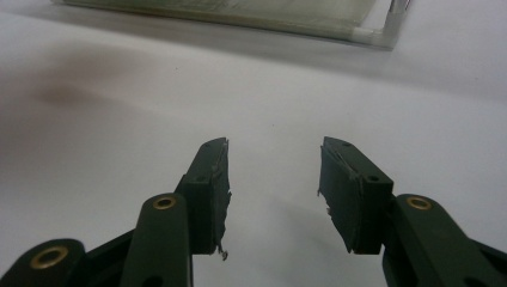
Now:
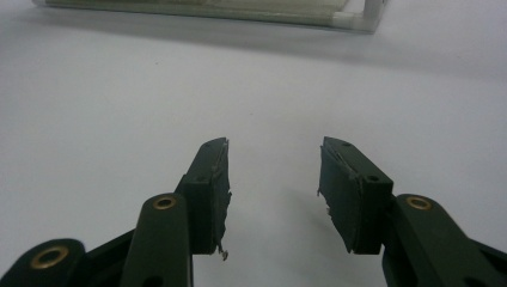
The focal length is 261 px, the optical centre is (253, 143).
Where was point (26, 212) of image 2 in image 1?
[50, 212]
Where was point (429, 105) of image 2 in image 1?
[448, 125]
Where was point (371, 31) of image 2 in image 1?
[390, 48]
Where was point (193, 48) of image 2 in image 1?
[212, 55]
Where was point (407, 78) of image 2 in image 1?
[425, 97]
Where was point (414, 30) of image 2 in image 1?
[432, 49]
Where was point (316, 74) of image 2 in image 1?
[336, 88]
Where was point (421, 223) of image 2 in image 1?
on the gripper
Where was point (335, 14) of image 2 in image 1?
[355, 30]
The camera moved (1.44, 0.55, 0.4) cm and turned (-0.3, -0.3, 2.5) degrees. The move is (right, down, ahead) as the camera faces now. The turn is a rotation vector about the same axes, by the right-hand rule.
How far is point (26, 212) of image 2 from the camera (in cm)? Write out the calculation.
In image 1: (50, 212)
Lens distortion: small
Without the rotation = (50, 212) rotated by (0.3, 0.3, -2.5) degrees = (56, 219)
Parallax in x = 56 - 26 = 30 px
Pixels from centre = 56 - 253 = -197 px
Depth = (focal length * move right - pixels from centre * move ahead) / parallax = (261 * 1.44 - (-197) * 0.4) / 30 = (375.84 - (-78.8)) / 30 = 454.64 / 30 = 15.2 cm
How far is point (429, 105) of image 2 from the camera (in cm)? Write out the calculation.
In image 1: (448, 125)
Lens distortion: small
Without the rotation = (448, 125) rotated by (0.3, 0.3, -2.5) degrees = (449, 115)
Parallax in x = 449 - 429 = 20 px
Pixels from centre = 449 - 253 = 196 px
Depth = (focal length * move right - pixels from centre * move ahead) / parallax = (261 * 1.44 - 196 * 0.4) / 20 = (375.84 - 78.4) / 20 = 297.44 / 20 = 14.9 cm
